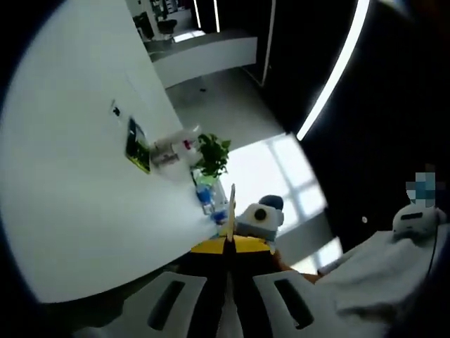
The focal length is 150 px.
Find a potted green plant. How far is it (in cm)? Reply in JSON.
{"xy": [214, 149], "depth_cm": 115.7}
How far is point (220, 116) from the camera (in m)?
2.954
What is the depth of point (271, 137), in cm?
283.0
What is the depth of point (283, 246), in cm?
219.7
